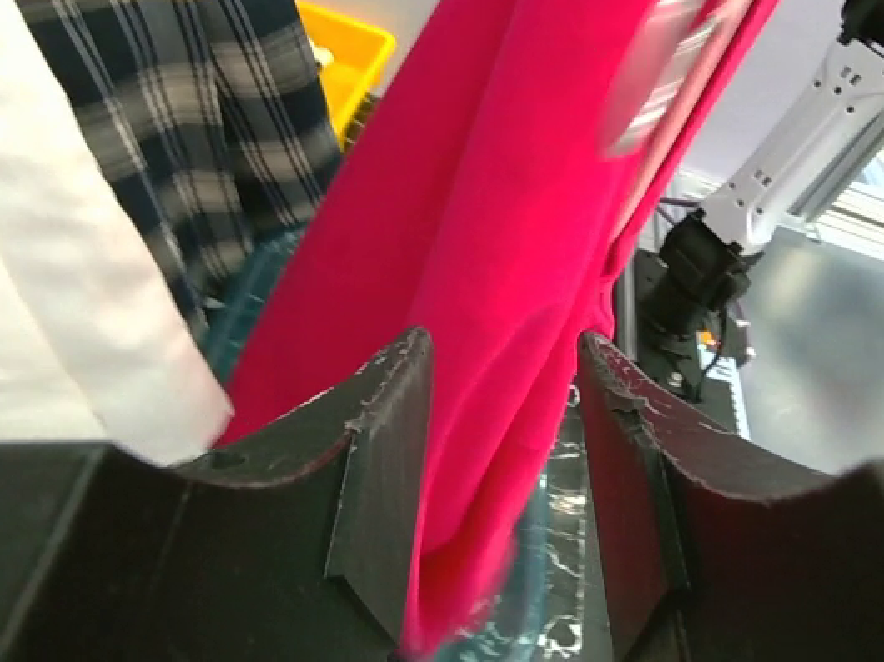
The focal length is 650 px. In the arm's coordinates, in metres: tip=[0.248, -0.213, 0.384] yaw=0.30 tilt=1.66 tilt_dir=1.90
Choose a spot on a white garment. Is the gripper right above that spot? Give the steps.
White garment: at (89, 352)
Where the gripper would land: below the picture
Error right in the picture ≈ -0.137 m
Error up in the picture ≈ 0.062 m
Picture right, in the arm's axes = (cos(yaw), sin(yaw)) = (cos(0.30), sin(0.30)) = (0.955, 0.296)
Picture up, in the arm's axes = (-sin(yaw), cos(yaw)) = (-0.296, 0.955)
Move = error right × picture right + error up × picture up = -0.137 × (0.955, 0.296) + 0.062 × (-0.296, 0.955) = (-0.149, 0.019) m
Goal = tip + move = (0.248, -0.213) + (-0.149, 0.019) = (0.099, -0.194) m
Distance to move = √((-0.149)² + 0.019²) = 0.150 m
Lined up (within 0.02 m)? 0.150 ≥ 0.02, so no
